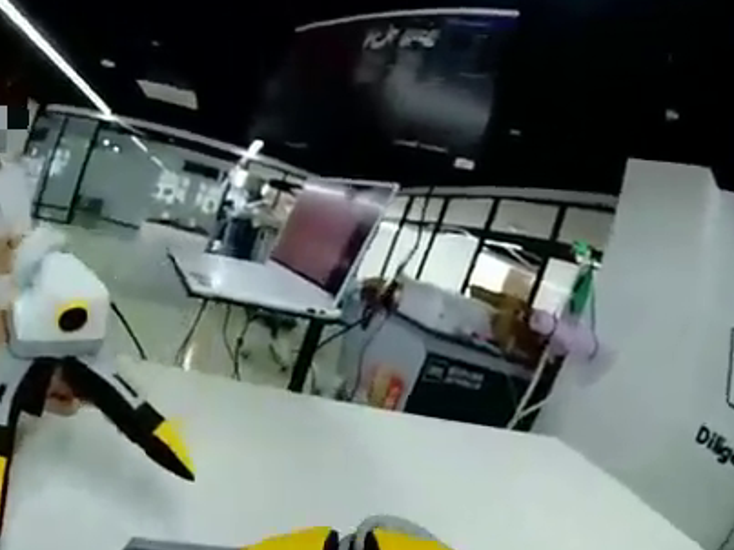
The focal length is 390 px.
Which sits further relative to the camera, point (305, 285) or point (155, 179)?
point (155, 179)

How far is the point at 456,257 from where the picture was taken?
4.85m

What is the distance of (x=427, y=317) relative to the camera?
2268 mm

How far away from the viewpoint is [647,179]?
2.22 meters

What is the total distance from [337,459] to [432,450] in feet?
0.64

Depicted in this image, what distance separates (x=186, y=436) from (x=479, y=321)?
234.4cm

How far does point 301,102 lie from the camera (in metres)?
0.79

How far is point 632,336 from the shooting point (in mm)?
2084

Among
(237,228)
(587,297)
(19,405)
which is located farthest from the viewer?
(237,228)

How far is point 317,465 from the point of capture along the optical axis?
1.273 feet

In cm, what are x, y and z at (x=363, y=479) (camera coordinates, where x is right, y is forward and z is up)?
(-0.2, 39.1, -23.0)

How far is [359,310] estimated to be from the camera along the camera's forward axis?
278.9cm

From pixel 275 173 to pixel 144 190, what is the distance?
2.23 m

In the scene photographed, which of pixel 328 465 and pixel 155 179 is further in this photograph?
pixel 155 179

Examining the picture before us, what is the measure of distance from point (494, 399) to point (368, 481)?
86.43 inches

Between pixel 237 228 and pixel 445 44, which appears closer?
pixel 445 44

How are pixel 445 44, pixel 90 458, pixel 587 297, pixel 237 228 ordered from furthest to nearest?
pixel 237 228, pixel 587 297, pixel 445 44, pixel 90 458

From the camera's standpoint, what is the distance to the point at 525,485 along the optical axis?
524 mm

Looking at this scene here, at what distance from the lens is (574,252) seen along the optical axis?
3.39 meters

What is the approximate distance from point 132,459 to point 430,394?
6.696ft

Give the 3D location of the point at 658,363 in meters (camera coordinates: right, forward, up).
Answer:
(1.861, 1.891, -0.439)

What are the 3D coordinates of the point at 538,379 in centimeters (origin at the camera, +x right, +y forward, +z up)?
(121.8, 245.6, -68.6)

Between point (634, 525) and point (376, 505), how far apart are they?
0.56 meters
